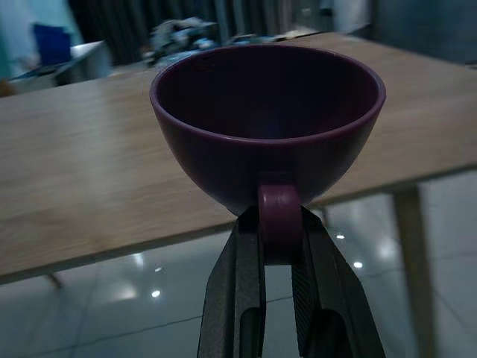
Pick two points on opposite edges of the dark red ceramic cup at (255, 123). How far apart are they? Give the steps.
Physical size ≈ 8.2 cm
Opposite edges: (168, 68), (339, 177)
Size in pixels = √((339 - 168)² + (177 - 68)²) = 203 px
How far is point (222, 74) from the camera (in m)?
0.15
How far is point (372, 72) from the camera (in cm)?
11.5
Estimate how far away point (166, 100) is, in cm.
12.5
